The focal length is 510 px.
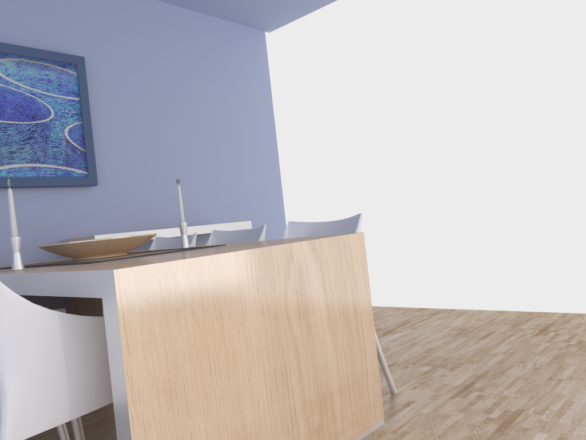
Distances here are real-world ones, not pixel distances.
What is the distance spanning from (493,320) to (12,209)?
2.87m

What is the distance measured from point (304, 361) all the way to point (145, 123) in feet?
9.43

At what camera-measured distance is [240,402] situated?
140 cm

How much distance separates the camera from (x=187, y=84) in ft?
14.0

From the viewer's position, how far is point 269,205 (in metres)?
4.85

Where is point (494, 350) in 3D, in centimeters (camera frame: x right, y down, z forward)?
(106, 69, 268)

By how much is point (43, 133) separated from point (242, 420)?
265 centimetres

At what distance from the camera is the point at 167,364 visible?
1239 mm

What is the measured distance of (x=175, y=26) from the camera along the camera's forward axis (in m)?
4.22

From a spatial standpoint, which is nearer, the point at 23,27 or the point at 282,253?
the point at 282,253

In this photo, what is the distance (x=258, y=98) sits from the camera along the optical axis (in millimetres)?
4867

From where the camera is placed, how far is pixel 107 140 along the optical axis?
3689mm

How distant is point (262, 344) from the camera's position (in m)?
1.47

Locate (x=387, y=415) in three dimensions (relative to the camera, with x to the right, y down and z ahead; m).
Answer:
(0.37, 0.76, 1.97)

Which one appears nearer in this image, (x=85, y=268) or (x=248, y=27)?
(x=85, y=268)

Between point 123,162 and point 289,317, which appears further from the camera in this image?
point 123,162

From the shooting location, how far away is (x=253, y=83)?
4.83m

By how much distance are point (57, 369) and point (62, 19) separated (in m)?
3.09

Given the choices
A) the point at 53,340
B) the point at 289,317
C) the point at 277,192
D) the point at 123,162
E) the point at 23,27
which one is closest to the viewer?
the point at 53,340

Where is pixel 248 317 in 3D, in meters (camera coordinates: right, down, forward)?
(-0.13, 0.28, 1.44)

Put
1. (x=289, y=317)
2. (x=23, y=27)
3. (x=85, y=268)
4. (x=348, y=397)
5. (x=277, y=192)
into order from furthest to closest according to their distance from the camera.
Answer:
(x=277, y=192)
(x=23, y=27)
(x=348, y=397)
(x=289, y=317)
(x=85, y=268)

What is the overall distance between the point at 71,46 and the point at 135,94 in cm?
54

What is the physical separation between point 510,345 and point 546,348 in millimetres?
178
